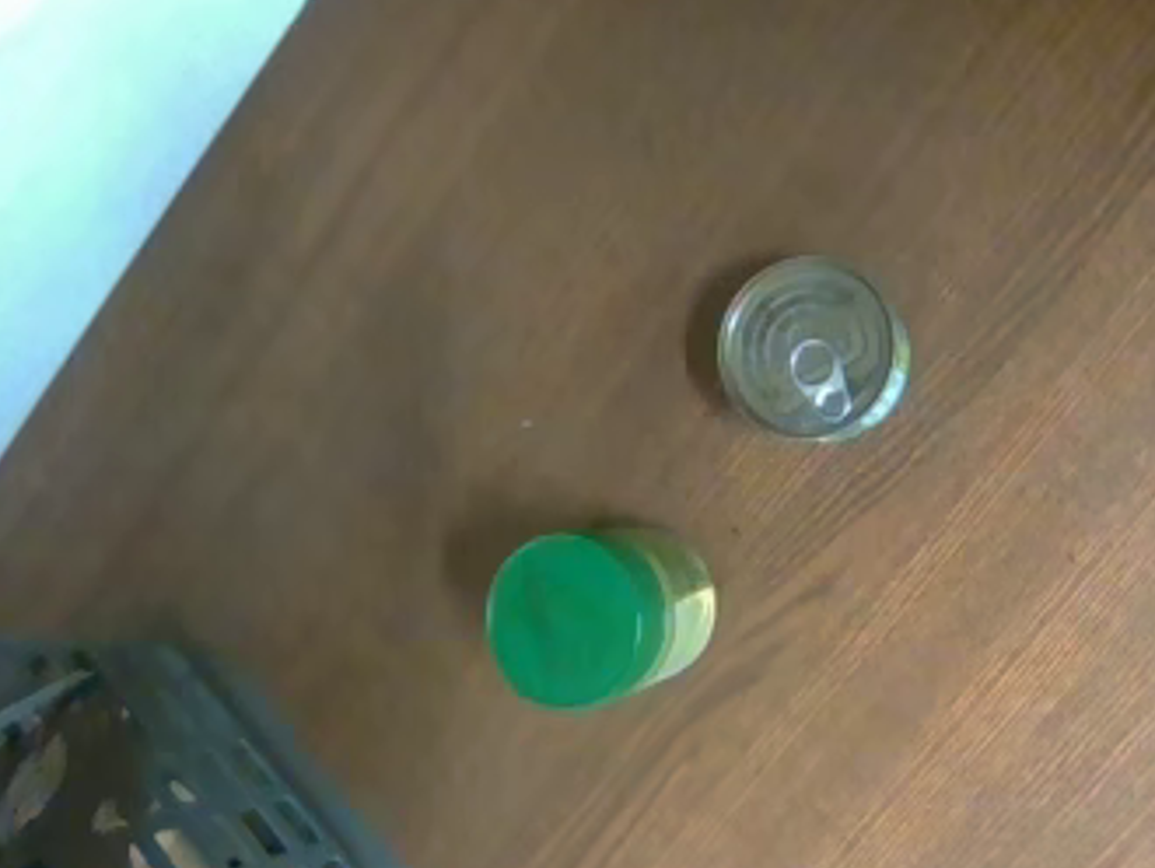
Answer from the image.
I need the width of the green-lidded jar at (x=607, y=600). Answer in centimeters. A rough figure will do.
6 cm

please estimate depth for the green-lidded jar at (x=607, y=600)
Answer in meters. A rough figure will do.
0.42 m

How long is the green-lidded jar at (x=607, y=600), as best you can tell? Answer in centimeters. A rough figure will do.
9 cm

